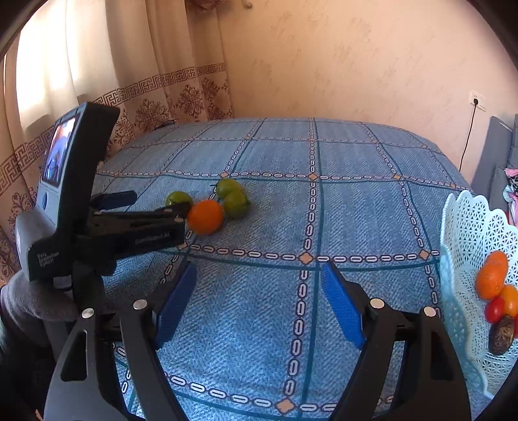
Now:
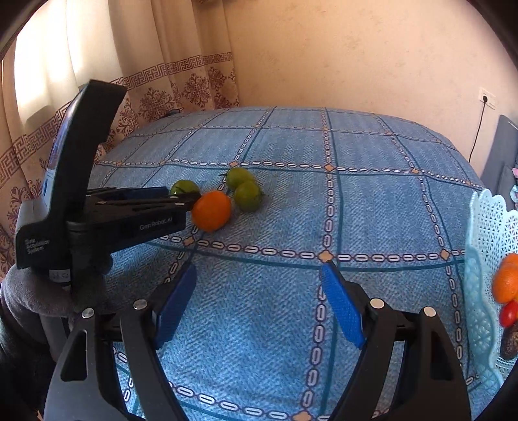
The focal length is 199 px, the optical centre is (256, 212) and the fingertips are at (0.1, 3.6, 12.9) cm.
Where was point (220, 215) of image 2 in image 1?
[212, 221]
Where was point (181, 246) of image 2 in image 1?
[175, 250]
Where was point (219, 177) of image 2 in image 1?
[210, 188]
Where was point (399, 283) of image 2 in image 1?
[377, 281]
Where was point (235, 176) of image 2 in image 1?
[224, 186]
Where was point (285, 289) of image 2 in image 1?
[268, 287]
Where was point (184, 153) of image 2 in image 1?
[178, 165]
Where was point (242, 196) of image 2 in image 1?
[230, 204]
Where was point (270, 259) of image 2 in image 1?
[255, 261]
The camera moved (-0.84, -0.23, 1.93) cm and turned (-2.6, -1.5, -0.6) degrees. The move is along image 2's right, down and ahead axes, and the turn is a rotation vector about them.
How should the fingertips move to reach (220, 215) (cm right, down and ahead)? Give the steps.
Same point in image 1: (212, 221)
Lens distortion: small
With the camera's turn undone = (212, 221) rotated by (2.6, 1.5, 0.6) degrees = (217, 212)
Parallax in x = 217 - 220 = -3 px, too small to triangulate
Estimated depth ≈ 17.6 cm
Right of the camera = (x - centre x) · depth / focal length = (220 - 256) · 17.6 / 199 = -3.2 cm
Down from the camera = (y - centre y) · depth / focal length = (215 - 212) · 17.6 / 199 = 0.3 cm
Offset = (right, down, depth) - fingertips = (-3.2, 0.3, 17.6) - (0.1, 3.6, 12.9) = (-3.3, -3.3, 4.7) cm
If I closed now, would that point be between the fingertips? no
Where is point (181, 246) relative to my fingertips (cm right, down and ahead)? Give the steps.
Same point in image 1: (175, 250)
Lens distortion: small
With the camera's turn undone = (175, 250) rotated by (2.6, 1.5, 0.6) degrees = (181, 240)
Parallax in y = 240 - 246 = -6 px, too small to triangulate
Estimated depth ≈ 18.2 cm
Right of the camera ≈ -7.3 cm
Down from the camera ≈ 3.3 cm
Offset = (right, down, depth) - fingertips = (-7.3, 3.3, 18.2) - (0.1, 3.6, 12.9) = (-7.4, -0.3, 5.3) cm
If I closed now, would that point be between the fingertips? no
